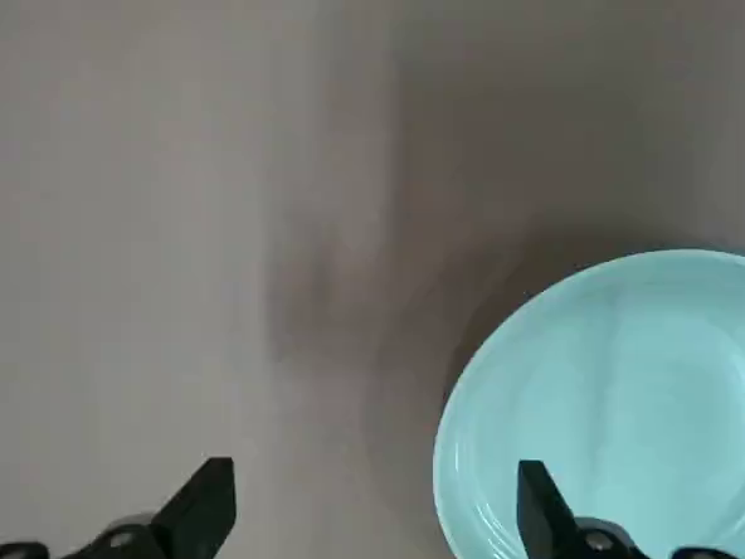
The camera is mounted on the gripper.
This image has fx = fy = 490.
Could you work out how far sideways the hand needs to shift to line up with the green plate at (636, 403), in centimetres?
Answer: right: 12
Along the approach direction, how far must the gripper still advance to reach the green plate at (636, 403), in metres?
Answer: 0.08
